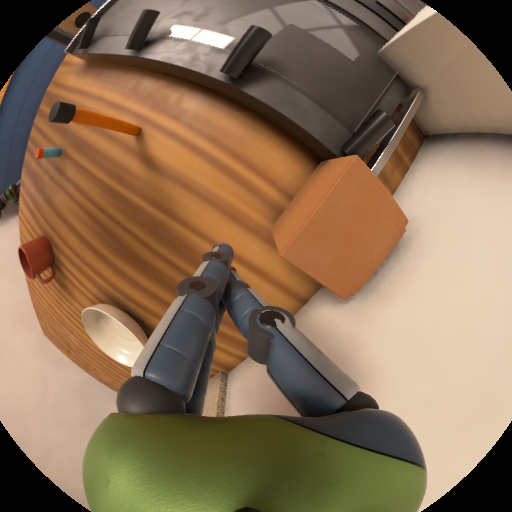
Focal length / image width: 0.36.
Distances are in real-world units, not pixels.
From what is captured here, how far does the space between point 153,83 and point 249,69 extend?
15.5 centimetres

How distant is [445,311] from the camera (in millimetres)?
95

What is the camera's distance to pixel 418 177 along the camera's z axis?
184 mm

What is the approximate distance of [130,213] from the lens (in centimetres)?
23.5

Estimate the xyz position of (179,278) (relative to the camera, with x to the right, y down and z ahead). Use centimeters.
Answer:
(-12.5, 3.7, 28.1)

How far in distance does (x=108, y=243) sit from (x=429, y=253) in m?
0.468

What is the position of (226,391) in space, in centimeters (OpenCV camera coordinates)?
(-6.9, 31.6, 34.3)

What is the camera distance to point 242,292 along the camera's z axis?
91 mm

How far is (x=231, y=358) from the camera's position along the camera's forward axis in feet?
1.198

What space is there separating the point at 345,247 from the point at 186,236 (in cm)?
20.9

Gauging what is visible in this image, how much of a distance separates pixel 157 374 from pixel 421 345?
0.191 metres

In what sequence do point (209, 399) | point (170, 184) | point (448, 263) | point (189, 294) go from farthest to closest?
point (209, 399) → point (170, 184) → point (448, 263) → point (189, 294)

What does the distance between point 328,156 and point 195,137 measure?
17.2cm

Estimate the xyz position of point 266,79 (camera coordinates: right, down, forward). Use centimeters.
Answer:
(1.2, -19.4, 13.5)

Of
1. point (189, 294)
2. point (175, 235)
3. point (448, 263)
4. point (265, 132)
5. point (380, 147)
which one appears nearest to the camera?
point (189, 294)

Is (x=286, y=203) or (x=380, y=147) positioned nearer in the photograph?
(x=380, y=147)

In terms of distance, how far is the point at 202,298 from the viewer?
0.067 m

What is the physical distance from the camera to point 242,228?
250mm

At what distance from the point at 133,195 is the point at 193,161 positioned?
10.9 centimetres

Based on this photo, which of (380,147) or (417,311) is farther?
(380,147)

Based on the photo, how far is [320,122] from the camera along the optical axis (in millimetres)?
156

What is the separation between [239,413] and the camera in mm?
254
